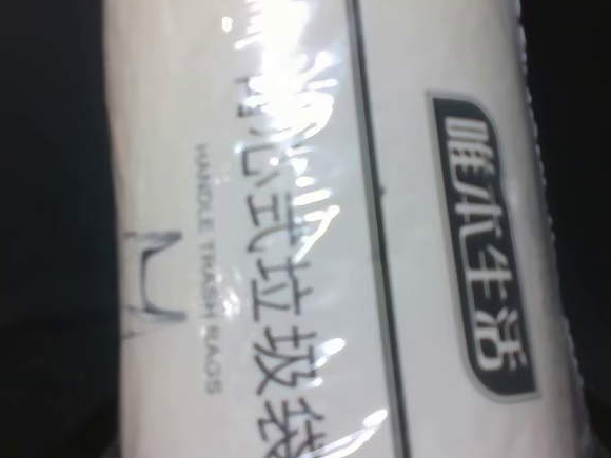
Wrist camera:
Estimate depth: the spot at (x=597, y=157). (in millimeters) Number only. 326
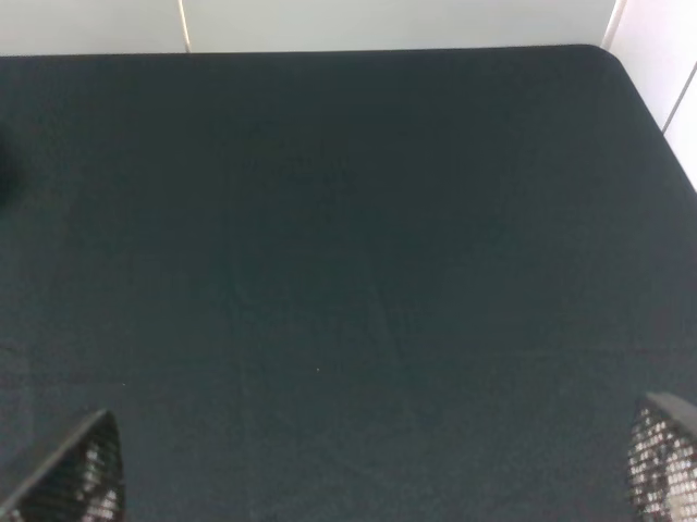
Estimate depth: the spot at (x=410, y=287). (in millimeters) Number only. 466
